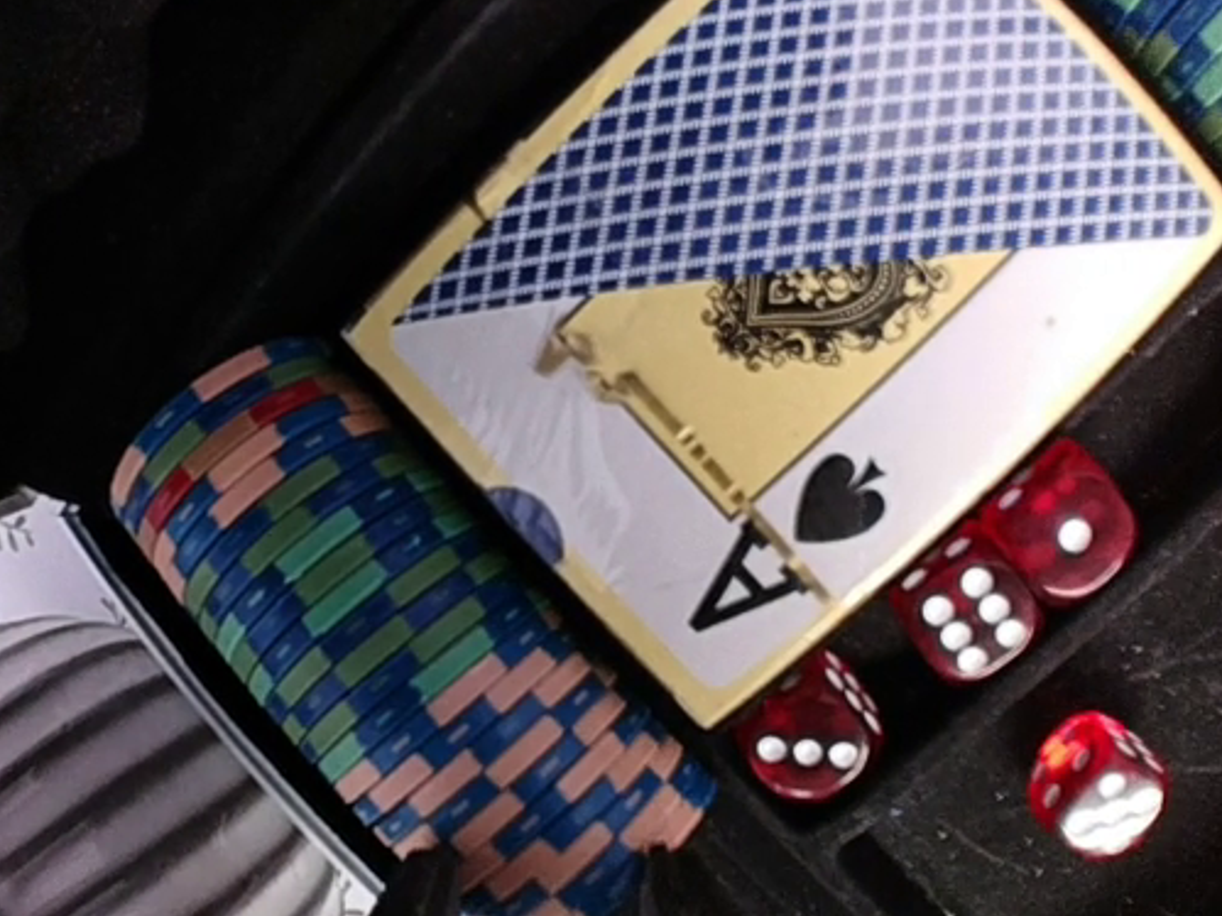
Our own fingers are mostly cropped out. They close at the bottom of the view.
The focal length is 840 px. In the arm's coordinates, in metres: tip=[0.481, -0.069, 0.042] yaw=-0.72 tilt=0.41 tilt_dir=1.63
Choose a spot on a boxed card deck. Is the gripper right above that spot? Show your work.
Boxed card deck: pixel (804, 251)
Spot straight below the gripper: (551, 882)
Error right in the image ≈ 0.025 m
Error up in the image ≈ 0.074 m
Image right, in the arm's axes = (cos(yaw), sin(yaw)) = (cos(-0.72), sin(-0.72)) = (0.752, -0.659)
Image up, in the arm's axes = (-sin(yaw), cos(yaw)) = (0.659, 0.752)
Move = error right · image right + error up · image up = 0.025 · (0.752, -0.659) + 0.074 · (0.659, 0.752) = (0.068, 0.039) m
New position = tip + move = (0.481, -0.069) + (0.068, 0.039) = (0.549, -0.030) m
Length of the move = √(0.068² + 0.039²) = 0.078 m
Lined up (within 0.02 m)? 0.078 ≥ 0.02, so no
